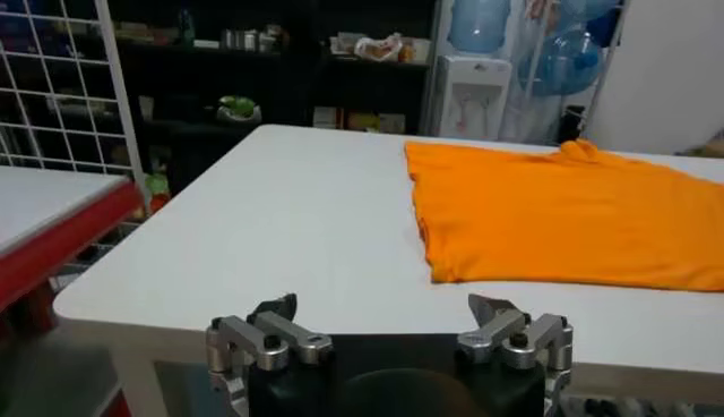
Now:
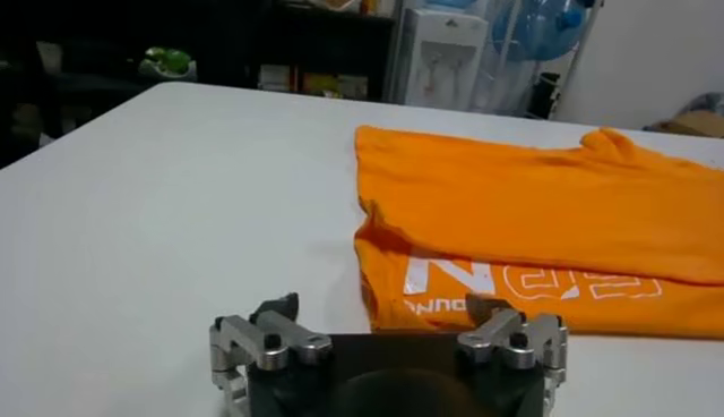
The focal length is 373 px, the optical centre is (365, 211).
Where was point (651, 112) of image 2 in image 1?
[680, 139]
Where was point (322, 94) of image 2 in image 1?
[366, 130]
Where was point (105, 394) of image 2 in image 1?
[292, 271]
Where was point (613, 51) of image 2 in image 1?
[637, 83]
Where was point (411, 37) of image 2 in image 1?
[443, 80]
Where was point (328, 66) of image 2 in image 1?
[370, 106]
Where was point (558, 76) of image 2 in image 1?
[583, 109]
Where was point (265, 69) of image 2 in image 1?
[317, 111]
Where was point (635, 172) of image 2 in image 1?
[611, 181]
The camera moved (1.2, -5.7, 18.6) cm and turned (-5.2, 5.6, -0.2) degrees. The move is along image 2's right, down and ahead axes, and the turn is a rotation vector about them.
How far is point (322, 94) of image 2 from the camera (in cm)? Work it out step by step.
Match in image 1: (366, 130)
Lens distortion: small
Corrected for the turn = (366, 130) rotated by (5.2, -5.6, 0.2) degrees = (329, 93)
Disparity in x = 329 − 322 = 7 px, too small to triangulate
Depth by eye ≈ 175.2 cm
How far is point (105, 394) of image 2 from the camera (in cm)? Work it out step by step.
Match in image 1: (292, 271)
Lens distortion: small
Corrected for the turn = (292, 271) rotated by (5.2, -5.6, 0.2) degrees = (254, 237)
Disparity in y = 237 − 394 = -157 px
Pixels from centre = 237 − 211 = 26 px
Depth = (focal length × move down − pixels from centre × move ahead) ÷ disparity = (373 × (-5.7) − 26 × 18.6) ÷ (-157) = (-2126.1 − 483.6) ÷ (-157) = -2609.7 ÷ (-157) = 16.6 cm
